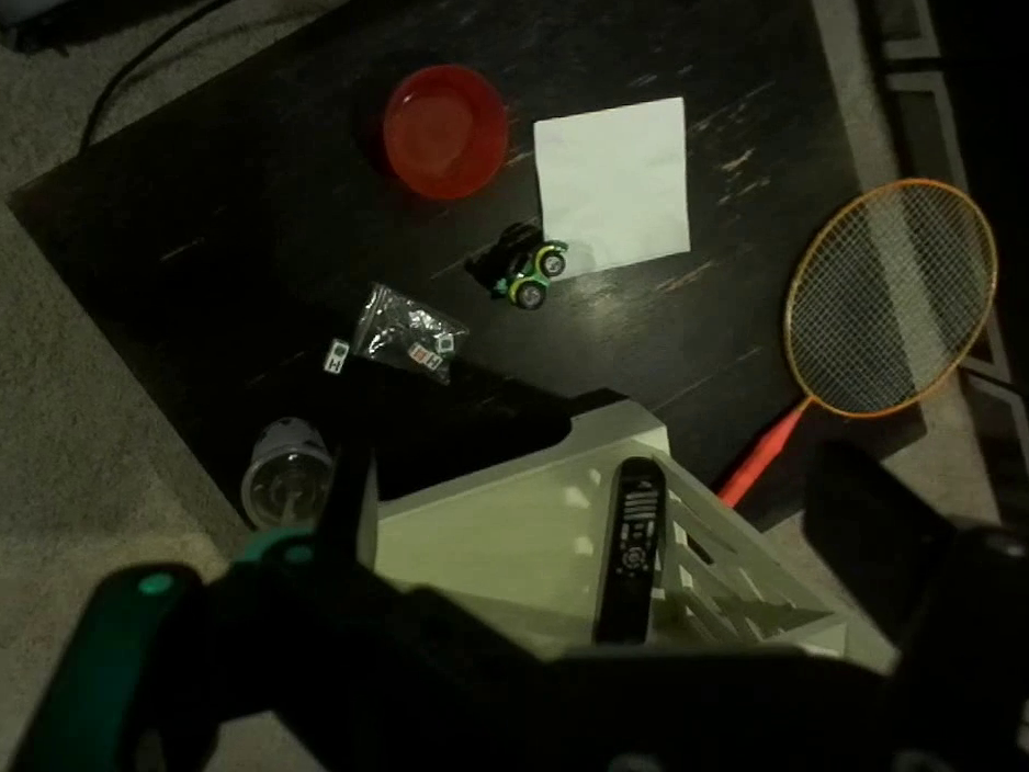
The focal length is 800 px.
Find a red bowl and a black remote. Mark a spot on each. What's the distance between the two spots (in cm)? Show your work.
Red bowl: pixel (444, 133), depth ≈ 80.5 cm
Black remote: pixel (635, 542), depth ≈ 89.0 cm
Difference across the image ≈ 47.6 cm
Depth difference = 89.0 - 80.5 = 8.5 cm
Distance = √(difference across the image² + depth difference²) = √(47.6² + 8.5²) = 48.4 cm
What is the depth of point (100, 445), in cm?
126.1
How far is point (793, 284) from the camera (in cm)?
95.2
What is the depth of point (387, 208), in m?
0.823
